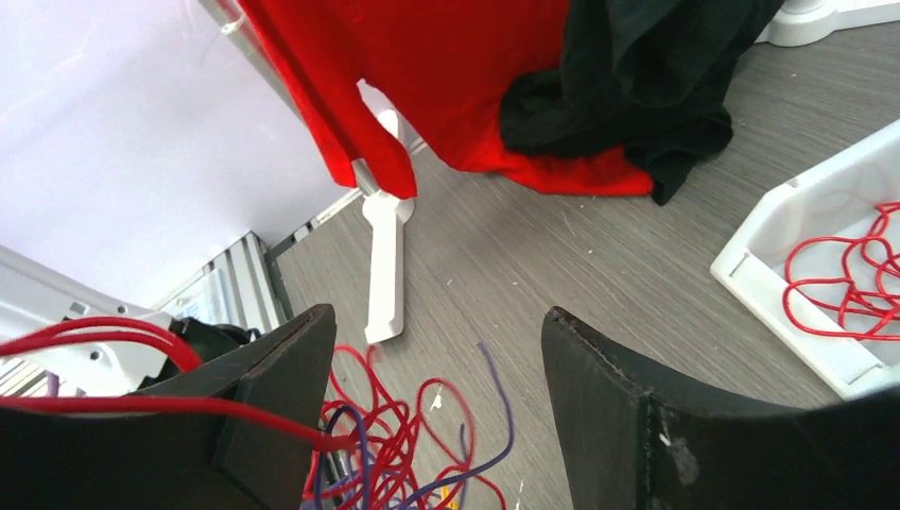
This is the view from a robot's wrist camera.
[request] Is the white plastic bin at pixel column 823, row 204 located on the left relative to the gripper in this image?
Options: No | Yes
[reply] No
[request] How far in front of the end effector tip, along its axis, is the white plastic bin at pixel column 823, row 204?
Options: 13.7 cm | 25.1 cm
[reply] 13.7 cm
